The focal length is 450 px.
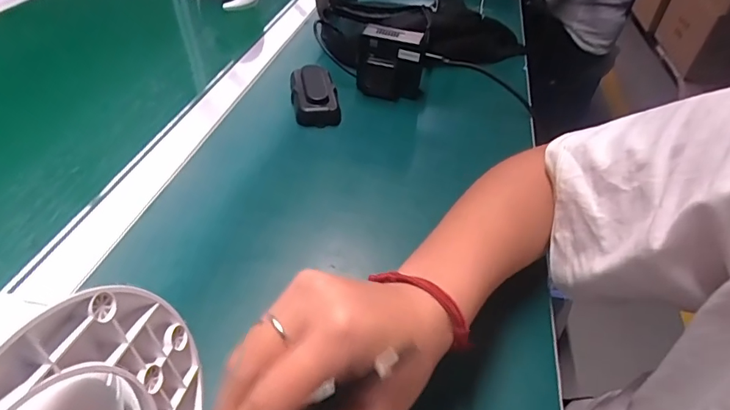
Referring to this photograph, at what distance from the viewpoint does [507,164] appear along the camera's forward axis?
0.36 m

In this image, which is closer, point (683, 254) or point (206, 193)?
point (683, 254)

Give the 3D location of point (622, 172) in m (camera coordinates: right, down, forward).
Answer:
(0.153, -0.019, 0.267)

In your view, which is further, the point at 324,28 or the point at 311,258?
the point at 324,28

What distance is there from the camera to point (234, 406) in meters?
0.18

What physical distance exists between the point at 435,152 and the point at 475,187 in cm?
15.5

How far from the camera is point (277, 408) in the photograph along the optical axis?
173 mm

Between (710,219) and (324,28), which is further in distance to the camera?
(324,28)

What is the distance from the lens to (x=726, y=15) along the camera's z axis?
77.40 inches

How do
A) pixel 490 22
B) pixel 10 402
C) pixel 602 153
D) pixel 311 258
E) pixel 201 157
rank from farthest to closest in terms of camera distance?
pixel 490 22
pixel 201 157
pixel 311 258
pixel 602 153
pixel 10 402

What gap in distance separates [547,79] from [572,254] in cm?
111.6

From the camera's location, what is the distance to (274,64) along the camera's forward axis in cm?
66.9

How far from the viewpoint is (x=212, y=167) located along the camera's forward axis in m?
0.44

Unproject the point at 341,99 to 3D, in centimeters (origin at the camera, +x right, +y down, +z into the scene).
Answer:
(-2.8, -12.6, 53.8)

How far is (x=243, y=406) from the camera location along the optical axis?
17.9 centimetres

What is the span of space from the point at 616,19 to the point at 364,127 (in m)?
1.07

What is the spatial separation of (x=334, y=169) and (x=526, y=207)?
0.20 m

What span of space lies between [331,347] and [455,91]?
1.381 ft

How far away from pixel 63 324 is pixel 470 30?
23.39 inches

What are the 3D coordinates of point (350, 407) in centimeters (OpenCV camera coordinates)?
(-0.6, 8.8, 19.3)

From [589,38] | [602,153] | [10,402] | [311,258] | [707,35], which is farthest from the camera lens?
[707,35]

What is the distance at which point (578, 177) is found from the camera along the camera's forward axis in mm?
295

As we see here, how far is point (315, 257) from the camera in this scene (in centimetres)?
36.9
